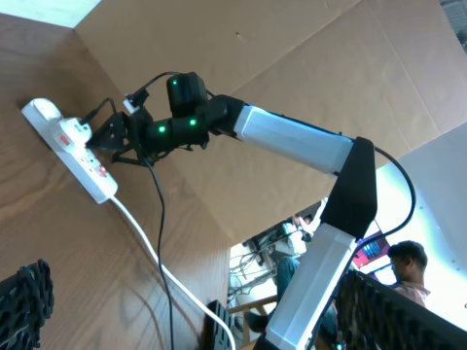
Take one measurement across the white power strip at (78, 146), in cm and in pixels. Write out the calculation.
True span ≈ 20.6 cm
Edges: (37, 98), (115, 191)
Span in the image = √((115 - 37)² + (191 - 98)²) = 121 px
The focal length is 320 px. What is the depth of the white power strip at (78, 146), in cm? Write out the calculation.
Depth = focal length × true span / span in the image = 320 × 20.6 / 121 = 54.5 cm
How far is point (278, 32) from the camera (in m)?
0.818
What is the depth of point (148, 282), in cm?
56.2
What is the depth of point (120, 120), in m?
0.560
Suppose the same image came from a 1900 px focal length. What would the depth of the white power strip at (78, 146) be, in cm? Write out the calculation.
Depth = focal length × true span / span in the image = 1900 × 20.6 / 121 = 323.5 cm
